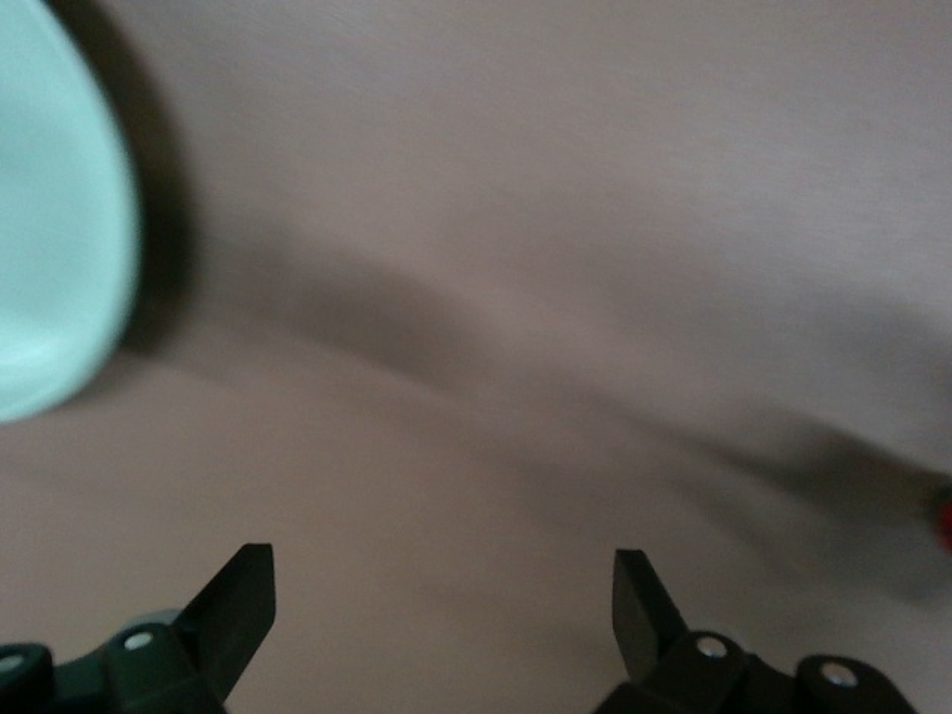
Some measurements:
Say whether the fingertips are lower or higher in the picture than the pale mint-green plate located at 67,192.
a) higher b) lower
b) lower
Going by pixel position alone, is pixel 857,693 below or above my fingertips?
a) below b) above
a) below
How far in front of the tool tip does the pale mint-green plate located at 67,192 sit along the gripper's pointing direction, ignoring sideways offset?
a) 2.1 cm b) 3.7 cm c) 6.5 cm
c) 6.5 cm
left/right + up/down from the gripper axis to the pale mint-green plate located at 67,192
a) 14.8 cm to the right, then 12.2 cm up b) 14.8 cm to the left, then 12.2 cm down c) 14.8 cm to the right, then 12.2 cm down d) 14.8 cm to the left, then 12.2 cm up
d) 14.8 cm to the left, then 12.2 cm up
